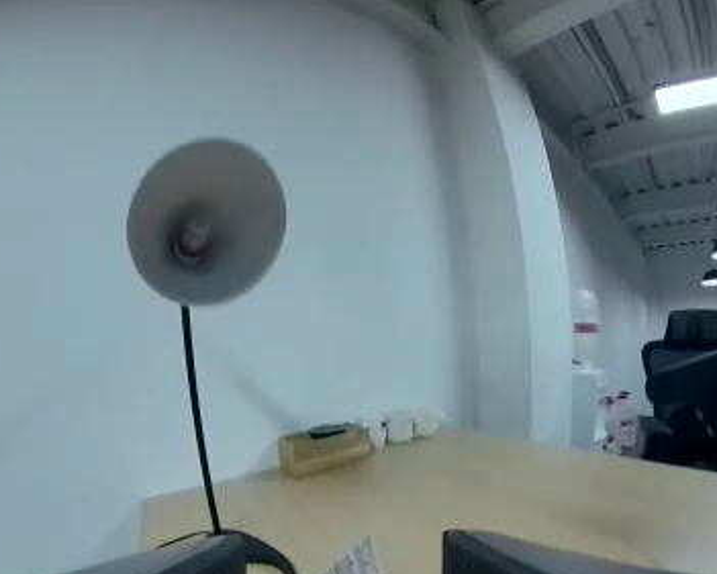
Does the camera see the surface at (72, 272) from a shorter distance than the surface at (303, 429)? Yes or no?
Yes.
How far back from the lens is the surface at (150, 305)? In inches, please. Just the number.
24.9
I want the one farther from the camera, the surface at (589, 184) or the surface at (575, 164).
surface at (589, 184)
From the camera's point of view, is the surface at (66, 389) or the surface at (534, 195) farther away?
surface at (534, 195)
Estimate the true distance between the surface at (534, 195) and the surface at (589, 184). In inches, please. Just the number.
88.2
